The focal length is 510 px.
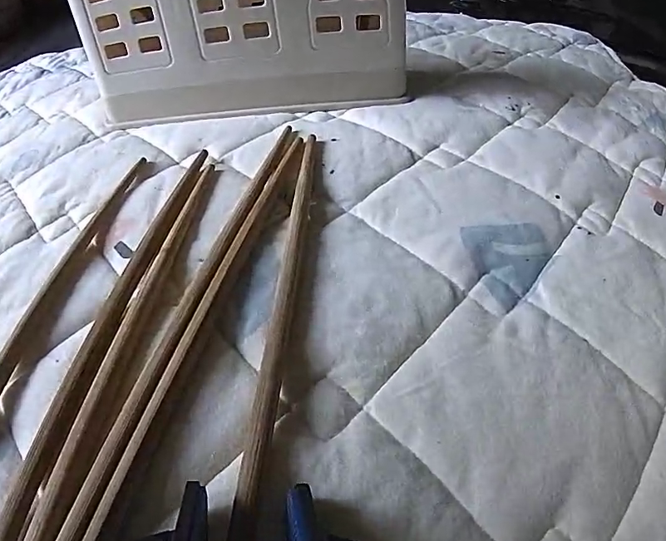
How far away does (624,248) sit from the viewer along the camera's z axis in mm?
201

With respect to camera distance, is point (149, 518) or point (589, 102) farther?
point (589, 102)

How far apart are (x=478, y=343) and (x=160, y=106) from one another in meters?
0.237

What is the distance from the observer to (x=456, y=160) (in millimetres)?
249

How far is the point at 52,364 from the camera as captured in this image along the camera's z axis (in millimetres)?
157

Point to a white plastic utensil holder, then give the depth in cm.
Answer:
(243, 6), 25.5 cm

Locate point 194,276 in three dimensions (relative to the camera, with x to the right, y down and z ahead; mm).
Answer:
(-52, 2, 187)

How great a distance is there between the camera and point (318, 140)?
26.6 cm

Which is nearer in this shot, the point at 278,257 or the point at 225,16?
the point at 278,257

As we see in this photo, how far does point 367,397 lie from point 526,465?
5.1 centimetres

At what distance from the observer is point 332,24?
0.882ft

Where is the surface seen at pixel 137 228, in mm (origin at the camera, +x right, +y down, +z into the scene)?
(-84, -20, 214)

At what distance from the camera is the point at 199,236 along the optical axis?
20.6 centimetres

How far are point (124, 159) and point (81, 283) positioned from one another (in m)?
0.103

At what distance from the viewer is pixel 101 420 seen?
0.452 ft

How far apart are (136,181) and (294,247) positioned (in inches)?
4.15

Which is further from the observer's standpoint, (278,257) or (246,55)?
(246,55)

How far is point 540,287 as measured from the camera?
18.2cm
